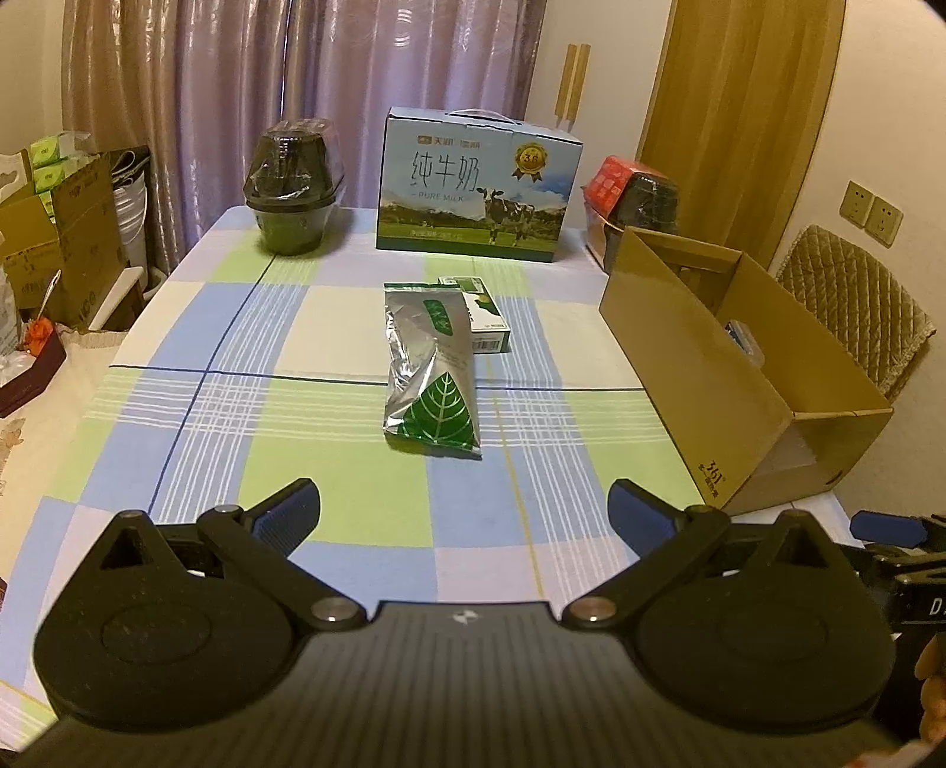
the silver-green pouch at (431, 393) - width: 7 cm
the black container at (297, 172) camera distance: 48 cm
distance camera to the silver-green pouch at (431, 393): 36 cm
